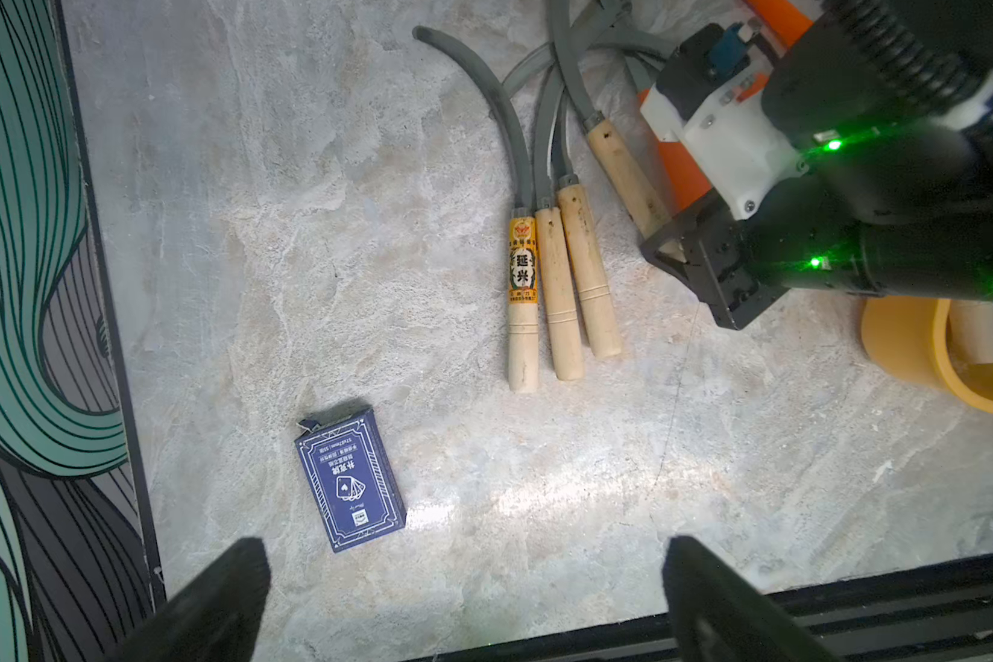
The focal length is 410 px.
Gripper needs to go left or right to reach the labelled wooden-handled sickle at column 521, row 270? The answer is right.
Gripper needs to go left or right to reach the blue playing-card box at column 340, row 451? The answer is left.
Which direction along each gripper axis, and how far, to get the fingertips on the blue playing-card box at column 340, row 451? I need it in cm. In the end effector's own frame, reaching the blue playing-card box at column 340, row 451 takes a move of 9.6 centimetres to the left, 14.0 centimetres down and 17.8 centimetres forward.
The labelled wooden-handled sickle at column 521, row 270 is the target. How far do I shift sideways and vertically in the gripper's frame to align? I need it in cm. Go 4.5 centimetres to the right and 2.1 centimetres down.
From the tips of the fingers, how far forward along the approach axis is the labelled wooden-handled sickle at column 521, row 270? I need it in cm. Roughly 23.6 centimetres ahead of the tips.
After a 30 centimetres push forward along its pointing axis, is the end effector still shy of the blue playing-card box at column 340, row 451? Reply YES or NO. NO.
